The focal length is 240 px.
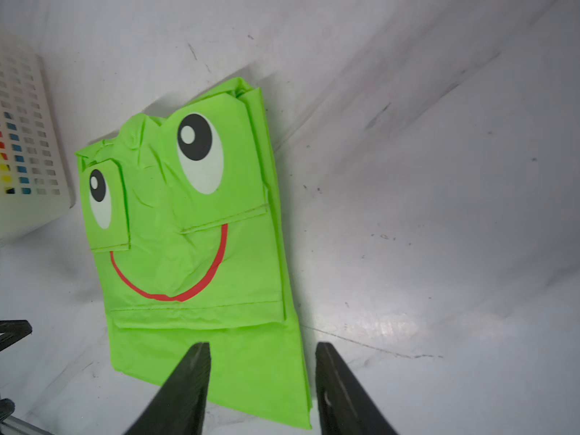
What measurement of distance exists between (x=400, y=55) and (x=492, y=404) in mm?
180

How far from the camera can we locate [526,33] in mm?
123

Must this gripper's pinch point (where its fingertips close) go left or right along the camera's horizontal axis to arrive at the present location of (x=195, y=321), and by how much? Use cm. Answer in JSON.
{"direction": "left", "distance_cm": 6.7}

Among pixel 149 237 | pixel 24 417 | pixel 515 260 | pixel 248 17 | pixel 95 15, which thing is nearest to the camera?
pixel 515 260

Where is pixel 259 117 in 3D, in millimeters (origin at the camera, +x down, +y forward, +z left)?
(-61, 158, 21)

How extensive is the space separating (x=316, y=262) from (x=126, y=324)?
0.196 metres

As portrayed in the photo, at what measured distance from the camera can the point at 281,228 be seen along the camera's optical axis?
164 mm

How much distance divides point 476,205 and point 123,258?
26.5 cm

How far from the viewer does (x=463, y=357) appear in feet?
0.469

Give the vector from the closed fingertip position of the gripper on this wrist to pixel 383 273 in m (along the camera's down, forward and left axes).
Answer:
(-0.019, 0.059, -0.065)

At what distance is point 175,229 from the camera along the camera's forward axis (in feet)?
0.602

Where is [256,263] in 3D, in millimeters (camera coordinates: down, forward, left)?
(30, 165, 24)

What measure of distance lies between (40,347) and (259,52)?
0.520m

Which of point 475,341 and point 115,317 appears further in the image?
point 115,317

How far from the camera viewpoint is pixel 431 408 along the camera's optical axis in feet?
0.496

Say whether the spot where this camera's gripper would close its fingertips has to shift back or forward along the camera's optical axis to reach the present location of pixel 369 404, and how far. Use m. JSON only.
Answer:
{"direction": "back", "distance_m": 0.027}

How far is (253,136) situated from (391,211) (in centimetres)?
9.5

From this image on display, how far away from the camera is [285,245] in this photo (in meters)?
0.177

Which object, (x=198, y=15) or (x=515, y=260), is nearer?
(x=515, y=260)

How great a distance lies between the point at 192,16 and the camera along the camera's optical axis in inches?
7.26

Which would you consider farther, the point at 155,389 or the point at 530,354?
the point at 155,389

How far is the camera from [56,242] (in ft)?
0.971

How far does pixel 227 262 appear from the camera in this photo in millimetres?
173

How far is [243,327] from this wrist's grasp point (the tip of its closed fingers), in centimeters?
9.1

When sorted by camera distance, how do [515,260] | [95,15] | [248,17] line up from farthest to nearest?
[95,15], [248,17], [515,260]

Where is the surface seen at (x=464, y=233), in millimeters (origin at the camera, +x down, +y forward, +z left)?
(8, 138, -90)

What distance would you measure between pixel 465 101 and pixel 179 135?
0.570 feet
